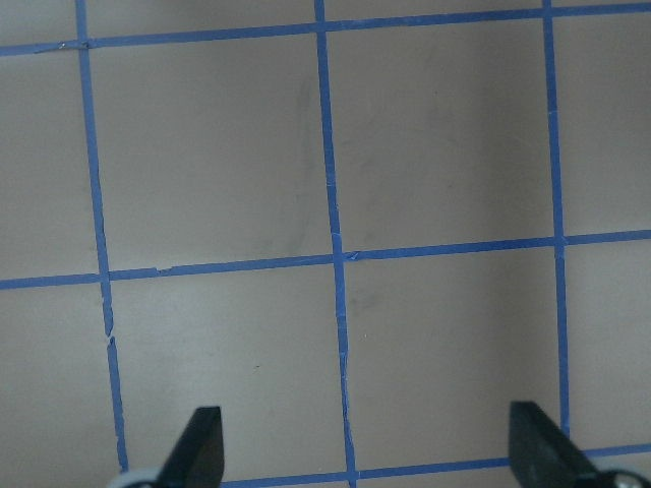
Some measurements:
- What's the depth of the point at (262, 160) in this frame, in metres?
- Close to 0.489 metres.
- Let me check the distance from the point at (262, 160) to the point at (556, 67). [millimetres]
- Best guess: 321 millimetres.
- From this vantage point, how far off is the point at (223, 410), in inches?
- I'd say 19.8 inches.
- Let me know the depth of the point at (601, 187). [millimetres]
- The depth is 500 millimetres.
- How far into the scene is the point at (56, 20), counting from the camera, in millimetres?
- 475 millimetres, roughly.
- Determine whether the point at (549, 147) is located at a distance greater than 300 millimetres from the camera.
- yes
